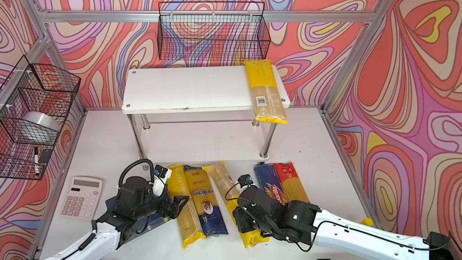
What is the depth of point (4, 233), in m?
0.760
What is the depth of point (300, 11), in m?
0.932
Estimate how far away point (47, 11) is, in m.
0.894
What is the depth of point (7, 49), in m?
0.779
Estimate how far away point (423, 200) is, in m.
0.748
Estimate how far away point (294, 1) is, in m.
0.919
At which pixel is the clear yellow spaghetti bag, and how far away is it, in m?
(267, 103), 0.727 m
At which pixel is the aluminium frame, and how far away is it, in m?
(52, 16), 0.906 m
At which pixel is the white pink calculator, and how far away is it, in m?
(81, 202), 0.904 m
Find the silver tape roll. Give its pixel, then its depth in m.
(39, 117), 0.754 m
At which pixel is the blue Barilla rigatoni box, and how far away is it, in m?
(156, 218), 0.821 m
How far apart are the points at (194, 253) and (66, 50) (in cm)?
90.4
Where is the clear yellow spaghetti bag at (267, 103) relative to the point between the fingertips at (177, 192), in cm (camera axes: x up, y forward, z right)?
27.9, -12.0, 26.4
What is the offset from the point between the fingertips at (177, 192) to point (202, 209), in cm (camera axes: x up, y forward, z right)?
-7.0, 3.6, 8.5
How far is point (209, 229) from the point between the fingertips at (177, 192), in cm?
16.3
